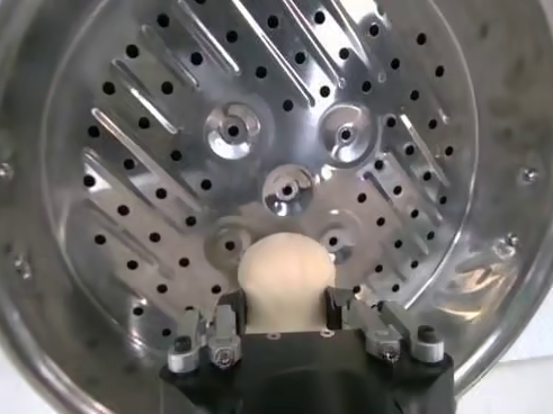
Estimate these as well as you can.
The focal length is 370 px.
The vector from point [185, 127] to the perforated tray at [276, 146] has a length of 5.6 centimeters.
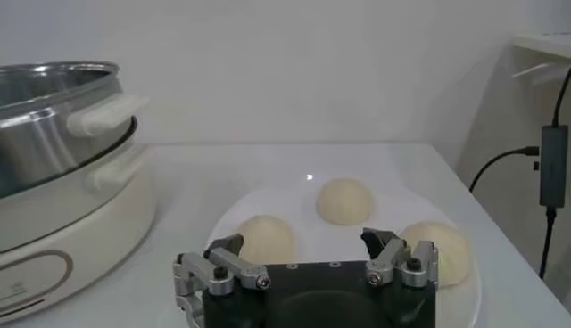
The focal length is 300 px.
The vector from the plate at [233, 223] to point [51, 117] has a length of 24.0 centimeters.
